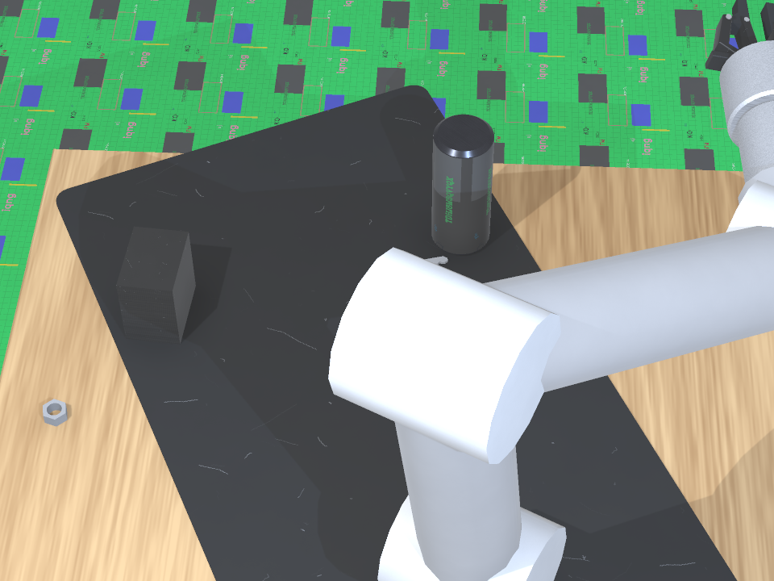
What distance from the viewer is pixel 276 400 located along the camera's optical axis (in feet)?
5.267

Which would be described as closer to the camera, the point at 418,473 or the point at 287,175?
the point at 418,473

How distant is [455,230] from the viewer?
5.511 feet

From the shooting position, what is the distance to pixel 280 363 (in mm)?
1631

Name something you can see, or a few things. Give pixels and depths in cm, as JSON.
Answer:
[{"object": "can", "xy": [462, 183], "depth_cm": 163.3}]

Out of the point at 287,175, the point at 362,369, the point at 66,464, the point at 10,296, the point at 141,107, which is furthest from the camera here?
the point at 141,107

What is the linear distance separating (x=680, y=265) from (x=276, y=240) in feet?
1.913

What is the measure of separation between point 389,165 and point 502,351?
0.739 metres

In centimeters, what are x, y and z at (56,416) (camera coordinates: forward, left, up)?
(158.6, 27.9, -10.7)

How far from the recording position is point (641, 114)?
305.1 centimetres

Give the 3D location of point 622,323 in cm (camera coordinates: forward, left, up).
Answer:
(116.8, -14.6, -2.0)

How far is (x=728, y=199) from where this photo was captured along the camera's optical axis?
69.07 inches

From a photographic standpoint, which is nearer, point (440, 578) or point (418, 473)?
point (418, 473)

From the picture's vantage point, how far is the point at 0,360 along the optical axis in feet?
8.972

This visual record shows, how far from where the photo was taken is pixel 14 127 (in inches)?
119.79

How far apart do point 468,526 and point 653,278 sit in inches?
8.08

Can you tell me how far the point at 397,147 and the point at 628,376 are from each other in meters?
0.340

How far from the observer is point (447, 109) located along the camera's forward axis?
10.046 ft
